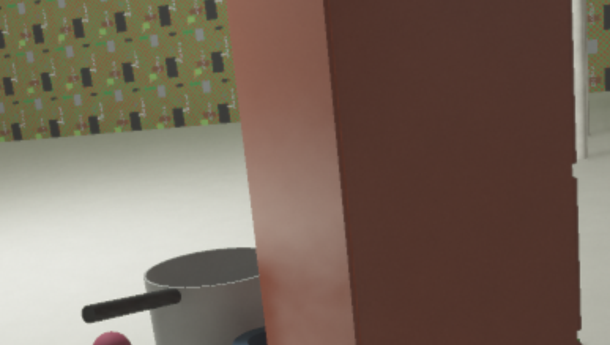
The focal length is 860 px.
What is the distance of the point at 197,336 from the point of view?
111.7cm

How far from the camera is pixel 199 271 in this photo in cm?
129.4

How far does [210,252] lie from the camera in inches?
50.99

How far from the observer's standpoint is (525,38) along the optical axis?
2.210 ft

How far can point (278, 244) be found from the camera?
84.4cm

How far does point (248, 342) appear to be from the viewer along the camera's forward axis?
1.082m

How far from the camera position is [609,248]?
150.0cm
